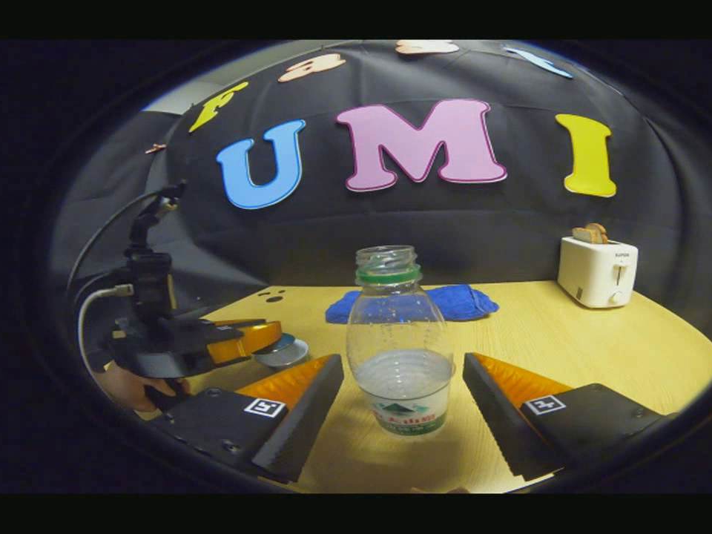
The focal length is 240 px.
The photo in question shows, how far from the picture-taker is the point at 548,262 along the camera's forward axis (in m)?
0.438

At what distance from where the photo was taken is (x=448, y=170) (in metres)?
0.447

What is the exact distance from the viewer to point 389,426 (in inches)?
5.53

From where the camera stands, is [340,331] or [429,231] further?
[429,231]

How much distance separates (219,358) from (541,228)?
0.637m

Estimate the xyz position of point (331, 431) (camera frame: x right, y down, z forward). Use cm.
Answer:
(-3.7, 19.1, 19.0)

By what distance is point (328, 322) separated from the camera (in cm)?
45.4

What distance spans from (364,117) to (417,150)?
0.165 meters

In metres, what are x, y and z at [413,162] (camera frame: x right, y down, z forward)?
(0.116, -0.264, 0.462)

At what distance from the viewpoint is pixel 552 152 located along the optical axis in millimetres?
340

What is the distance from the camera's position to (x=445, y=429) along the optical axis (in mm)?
163

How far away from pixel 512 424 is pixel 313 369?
0.380ft

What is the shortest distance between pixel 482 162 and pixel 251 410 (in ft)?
1.859

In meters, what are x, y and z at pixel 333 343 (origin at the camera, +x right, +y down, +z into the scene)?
(-0.042, 0.144, 0.377)

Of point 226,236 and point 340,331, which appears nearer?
point 340,331

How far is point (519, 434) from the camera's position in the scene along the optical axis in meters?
0.051

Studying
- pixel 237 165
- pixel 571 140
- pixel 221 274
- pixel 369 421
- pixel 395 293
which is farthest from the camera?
pixel 221 274

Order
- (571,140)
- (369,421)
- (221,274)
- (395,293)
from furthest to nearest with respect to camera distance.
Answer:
(221,274) → (571,140) → (369,421) → (395,293)

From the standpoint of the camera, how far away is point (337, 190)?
540mm

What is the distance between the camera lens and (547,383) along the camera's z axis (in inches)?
3.00

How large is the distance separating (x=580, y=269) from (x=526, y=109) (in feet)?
1.446

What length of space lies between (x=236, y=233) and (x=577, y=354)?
87.4cm

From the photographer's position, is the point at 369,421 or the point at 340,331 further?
the point at 340,331
